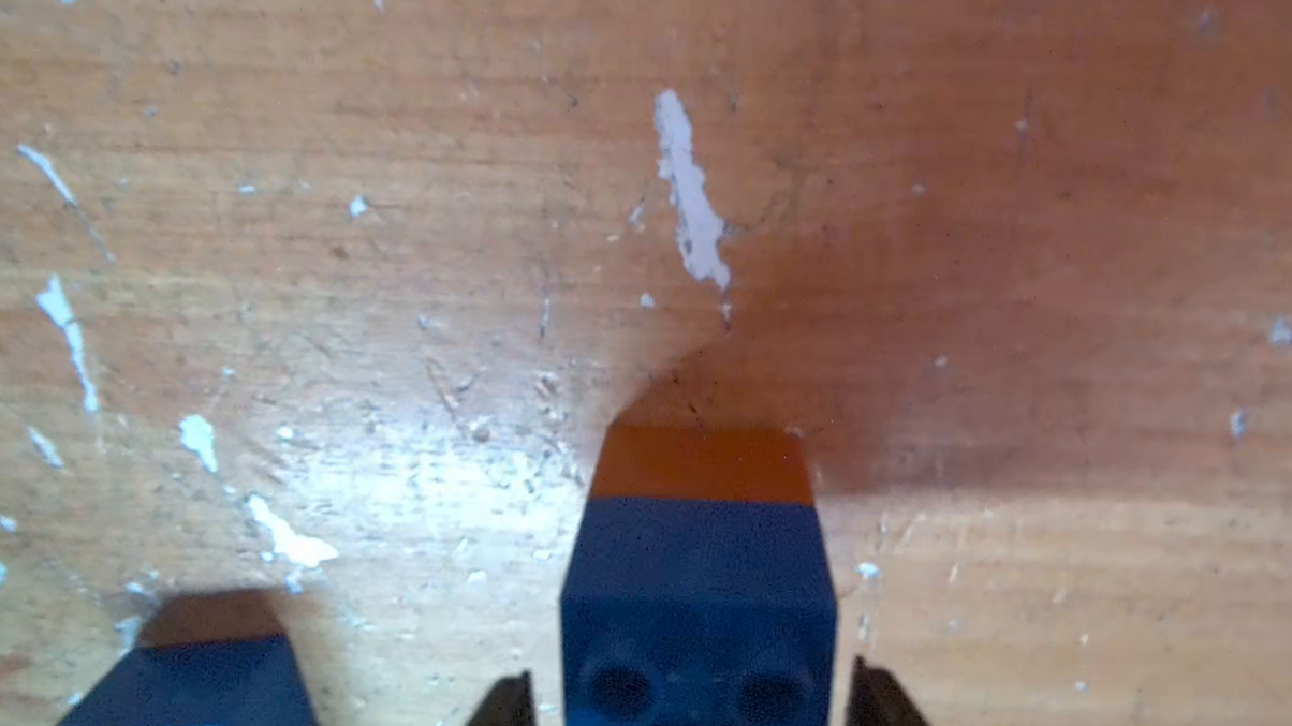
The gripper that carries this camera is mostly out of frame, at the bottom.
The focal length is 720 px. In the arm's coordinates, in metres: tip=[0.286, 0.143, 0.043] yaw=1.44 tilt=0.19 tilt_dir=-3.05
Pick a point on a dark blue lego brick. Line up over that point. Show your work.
Dark blue lego brick: at (699, 679)
Spot straight below the gripper: (697, 713)
Offset right in the image ≈ 0.000 m
Offset up in the image ≈ 0.013 m
Image right, in the arm's axes = (cos(yaw), sin(yaw)) = (cos(1.44), sin(1.44)) = (0.130, 0.991)
Image up, in the arm's axes = (-sin(yaw), cos(yaw)) = (-0.991, 0.130)
Move = offset right × image right + offset up × image up = 0.000 × (0.130, 0.991) + 0.013 × (-0.991, 0.130) = (-0.013, 0.002) m
Target = tip + move = (0.286, 0.143) + (-0.013, 0.002) = (0.273, 0.145) m
Distance to move = √((-0.013)² + 0.002²) = 0.013 m
Lined up before moving (within 0.02 m)? 0.013 < 0.02, so yes
